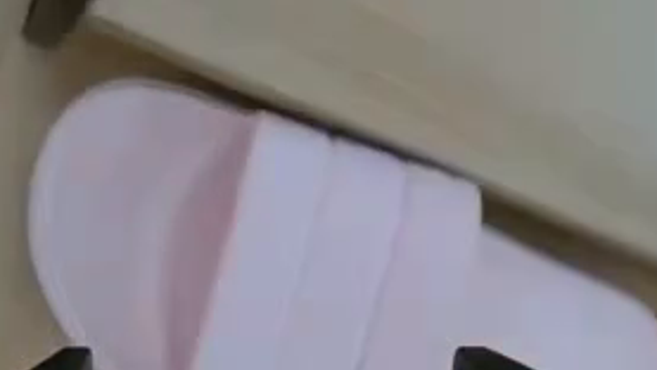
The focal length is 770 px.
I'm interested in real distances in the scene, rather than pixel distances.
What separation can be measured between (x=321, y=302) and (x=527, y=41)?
117 mm

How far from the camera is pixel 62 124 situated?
213 mm

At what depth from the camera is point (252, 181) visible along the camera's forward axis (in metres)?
0.216

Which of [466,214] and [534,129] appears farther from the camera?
[534,129]

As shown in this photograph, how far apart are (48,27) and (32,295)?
8.4 cm

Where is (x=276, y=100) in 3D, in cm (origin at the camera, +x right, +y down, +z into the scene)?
(-1.6, -2.4, 22.7)

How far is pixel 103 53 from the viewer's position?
0.242 meters

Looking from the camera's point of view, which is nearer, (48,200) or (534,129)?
(48,200)

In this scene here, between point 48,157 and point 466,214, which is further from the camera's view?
point 466,214

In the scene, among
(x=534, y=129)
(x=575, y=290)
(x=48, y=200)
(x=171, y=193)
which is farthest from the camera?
(x=575, y=290)

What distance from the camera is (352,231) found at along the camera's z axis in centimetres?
22.2

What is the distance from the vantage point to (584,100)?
0.283 m

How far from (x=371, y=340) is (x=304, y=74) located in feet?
0.259

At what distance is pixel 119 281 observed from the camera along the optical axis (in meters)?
0.224

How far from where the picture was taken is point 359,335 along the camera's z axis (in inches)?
8.73

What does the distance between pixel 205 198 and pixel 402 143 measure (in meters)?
0.063

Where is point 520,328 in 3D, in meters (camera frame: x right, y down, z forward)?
(0.068, 0.053, 0.289)

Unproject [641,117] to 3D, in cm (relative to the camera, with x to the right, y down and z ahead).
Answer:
(11.0, -2.3, 29.7)

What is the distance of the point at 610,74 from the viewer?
29.0cm

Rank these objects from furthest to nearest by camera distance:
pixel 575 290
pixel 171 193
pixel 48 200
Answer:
pixel 575 290, pixel 171 193, pixel 48 200

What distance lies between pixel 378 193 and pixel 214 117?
0.054m

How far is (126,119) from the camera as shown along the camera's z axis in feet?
0.732

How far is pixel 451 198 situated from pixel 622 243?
92 millimetres
